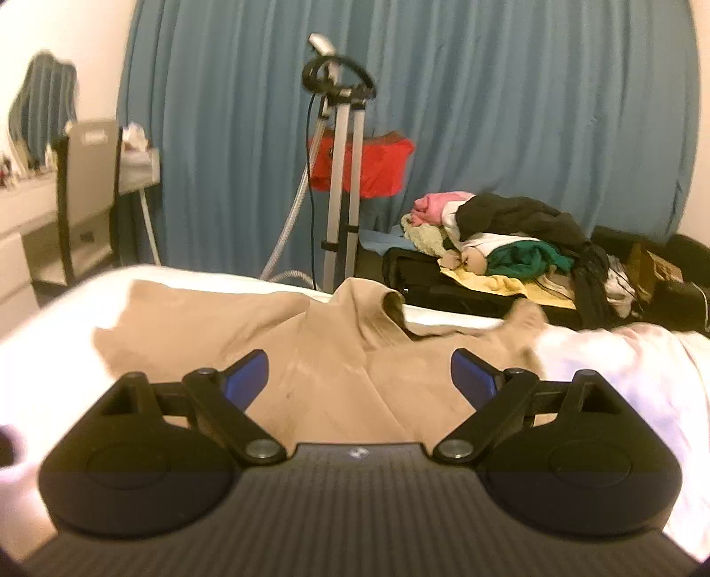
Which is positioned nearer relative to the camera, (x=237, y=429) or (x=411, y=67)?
(x=237, y=429)

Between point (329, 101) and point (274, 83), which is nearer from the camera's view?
point (329, 101)

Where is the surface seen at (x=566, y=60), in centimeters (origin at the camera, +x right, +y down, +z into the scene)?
(89.8, -95.5, 100.3)

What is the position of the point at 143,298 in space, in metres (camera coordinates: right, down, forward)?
(-0.270, 0.026, 0.343)

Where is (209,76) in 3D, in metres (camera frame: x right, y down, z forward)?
(-0.744, -0.982, 1.266)

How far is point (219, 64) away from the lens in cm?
123.9

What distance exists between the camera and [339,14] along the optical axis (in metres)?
1.089

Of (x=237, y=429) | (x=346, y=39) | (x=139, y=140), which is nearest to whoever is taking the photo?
(x=237, y=429)

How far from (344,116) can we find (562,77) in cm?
106.2

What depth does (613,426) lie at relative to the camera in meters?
0.050

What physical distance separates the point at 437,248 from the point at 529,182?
596 millimetres

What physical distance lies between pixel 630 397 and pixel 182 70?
1.992 metres

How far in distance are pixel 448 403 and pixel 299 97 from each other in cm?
138.4

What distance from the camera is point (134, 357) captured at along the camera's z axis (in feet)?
0.865

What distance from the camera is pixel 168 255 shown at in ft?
5.405

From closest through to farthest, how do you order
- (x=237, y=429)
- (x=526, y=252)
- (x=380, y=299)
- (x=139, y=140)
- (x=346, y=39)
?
(x=237, y=429) < (x=380, y=299) < (x=526, y=252) < (x=346, y=39) < (x=139, y=140)

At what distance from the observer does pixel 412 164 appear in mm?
1320

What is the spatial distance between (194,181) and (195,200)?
102 millimetres

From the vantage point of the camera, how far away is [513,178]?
1.277 m

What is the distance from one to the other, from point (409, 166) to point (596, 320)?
0.937 metres

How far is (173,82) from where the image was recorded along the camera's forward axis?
1.288 metres

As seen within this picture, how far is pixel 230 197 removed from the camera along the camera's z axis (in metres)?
1.482

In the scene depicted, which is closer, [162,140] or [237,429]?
[237,429]
